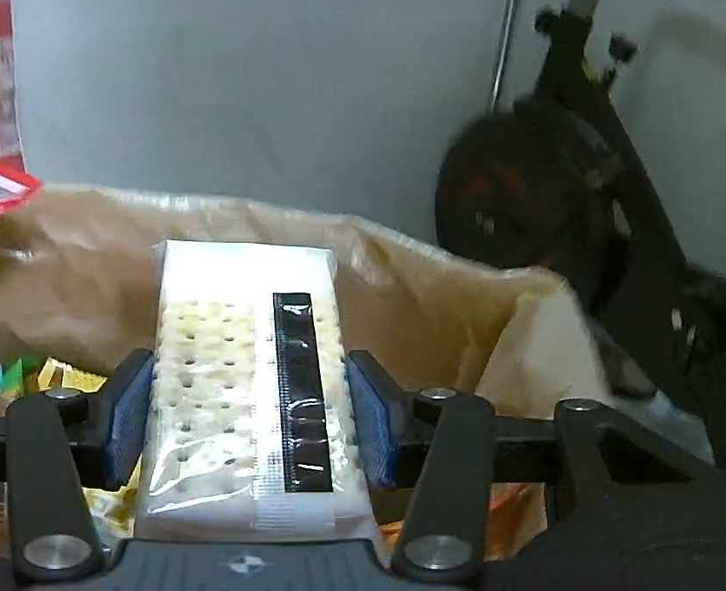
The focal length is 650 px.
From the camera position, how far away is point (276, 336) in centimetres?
13.6

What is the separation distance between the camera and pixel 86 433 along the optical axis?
8.9cm

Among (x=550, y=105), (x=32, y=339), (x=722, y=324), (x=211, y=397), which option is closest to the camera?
(x=211, y=397)

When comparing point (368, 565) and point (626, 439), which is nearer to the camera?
point (368, 565)

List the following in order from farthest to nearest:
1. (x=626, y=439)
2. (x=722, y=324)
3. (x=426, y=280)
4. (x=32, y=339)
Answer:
(x=722, y=324)
(x=32, y=339)
(x=426, y=280)
(x=626, y=439)

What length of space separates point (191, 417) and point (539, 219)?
3.752 ft

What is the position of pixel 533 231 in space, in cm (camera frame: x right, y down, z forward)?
(32.9, -11.5, 120.9)

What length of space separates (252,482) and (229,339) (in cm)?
3.6

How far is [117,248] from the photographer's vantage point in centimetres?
26.2

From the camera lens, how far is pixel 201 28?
1015 mm

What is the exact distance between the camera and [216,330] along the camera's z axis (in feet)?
0.44

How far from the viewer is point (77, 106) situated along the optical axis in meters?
0.94

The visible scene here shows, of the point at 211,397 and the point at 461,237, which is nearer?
the point at 211,397

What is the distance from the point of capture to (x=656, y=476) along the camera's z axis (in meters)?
0.08

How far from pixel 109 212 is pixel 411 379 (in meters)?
0.14

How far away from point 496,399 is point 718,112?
1134 mm

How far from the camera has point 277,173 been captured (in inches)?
48.80

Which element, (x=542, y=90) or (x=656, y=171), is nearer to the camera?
(x=542, y=90)

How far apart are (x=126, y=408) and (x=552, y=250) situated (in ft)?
3.85

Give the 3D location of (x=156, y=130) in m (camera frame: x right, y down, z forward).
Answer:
(-0.355, -0.284, 1.051)

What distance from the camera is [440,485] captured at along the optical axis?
7.6 cm

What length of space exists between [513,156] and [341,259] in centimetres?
103.8

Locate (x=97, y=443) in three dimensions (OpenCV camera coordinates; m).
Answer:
(-0.038, 0.023, 0.088)
